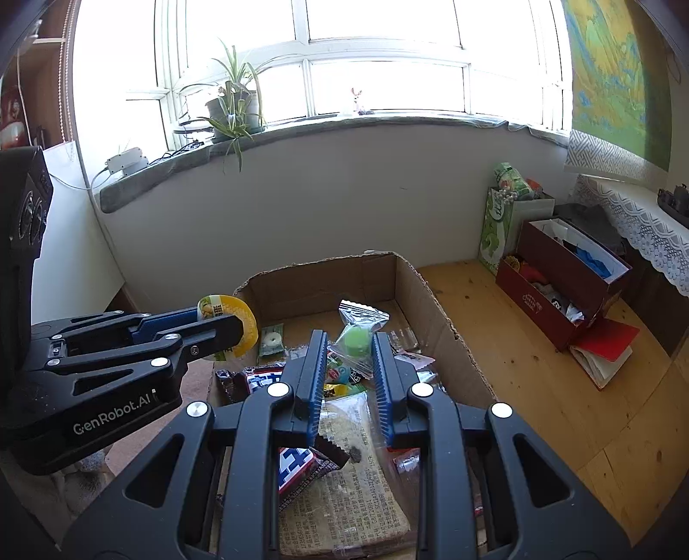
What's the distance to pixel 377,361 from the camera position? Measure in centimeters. About 9.9 centimeters.
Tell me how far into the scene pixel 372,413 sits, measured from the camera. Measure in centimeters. 15.5 centimeters or so.
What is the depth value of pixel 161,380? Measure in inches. It's roughly 2.6 inches from the lens.
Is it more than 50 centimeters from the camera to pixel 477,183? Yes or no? yes
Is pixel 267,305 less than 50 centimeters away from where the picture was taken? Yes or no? yes
